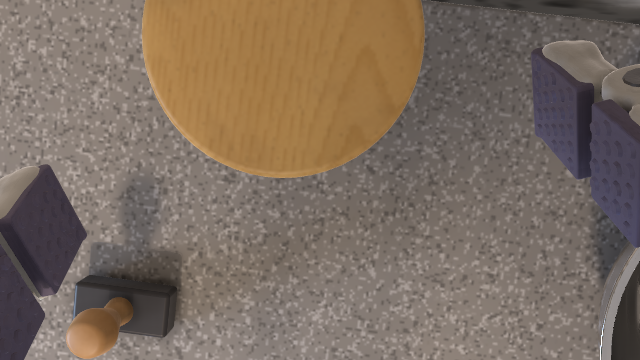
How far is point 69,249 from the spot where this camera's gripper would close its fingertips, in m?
0.060

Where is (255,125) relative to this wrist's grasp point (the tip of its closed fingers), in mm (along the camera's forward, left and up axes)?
(66, 17, 11)

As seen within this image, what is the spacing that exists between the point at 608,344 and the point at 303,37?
22.6 centimetres

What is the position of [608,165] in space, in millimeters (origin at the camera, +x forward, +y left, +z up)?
(112, -53, 3)

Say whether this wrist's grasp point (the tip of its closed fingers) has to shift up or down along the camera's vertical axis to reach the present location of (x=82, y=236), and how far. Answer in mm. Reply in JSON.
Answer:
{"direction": "down", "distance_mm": 22}

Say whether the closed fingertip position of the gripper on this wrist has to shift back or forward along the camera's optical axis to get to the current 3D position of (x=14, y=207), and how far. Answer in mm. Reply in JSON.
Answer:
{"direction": "back", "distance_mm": 18}

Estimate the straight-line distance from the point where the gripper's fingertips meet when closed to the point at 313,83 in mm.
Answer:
68

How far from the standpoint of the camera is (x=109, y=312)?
352 mm

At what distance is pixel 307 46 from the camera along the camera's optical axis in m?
0.211

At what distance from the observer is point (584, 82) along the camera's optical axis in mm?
120

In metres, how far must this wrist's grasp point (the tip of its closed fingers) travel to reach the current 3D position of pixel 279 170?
0.068

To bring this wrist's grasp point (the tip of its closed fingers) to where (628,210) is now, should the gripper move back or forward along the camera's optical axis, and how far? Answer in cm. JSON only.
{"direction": "back", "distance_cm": 4.2}

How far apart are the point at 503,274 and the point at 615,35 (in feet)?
0.543

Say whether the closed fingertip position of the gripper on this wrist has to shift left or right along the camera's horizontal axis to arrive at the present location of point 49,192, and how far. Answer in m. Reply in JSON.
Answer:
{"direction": "left", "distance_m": 0.058}

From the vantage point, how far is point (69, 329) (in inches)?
13.24

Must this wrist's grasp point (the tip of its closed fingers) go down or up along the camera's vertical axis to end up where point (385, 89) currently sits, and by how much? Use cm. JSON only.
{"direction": "up", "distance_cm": 2.3}

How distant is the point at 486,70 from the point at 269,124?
0.707ft

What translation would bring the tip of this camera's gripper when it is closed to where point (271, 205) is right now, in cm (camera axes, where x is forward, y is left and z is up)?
(25.1, 2.6, -2.5)

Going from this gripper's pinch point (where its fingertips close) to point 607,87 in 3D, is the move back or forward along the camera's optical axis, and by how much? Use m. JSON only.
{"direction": "back", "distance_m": 0.034}

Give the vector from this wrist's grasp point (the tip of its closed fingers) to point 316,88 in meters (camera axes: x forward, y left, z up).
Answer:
(0.063, -0.005, 0.024)
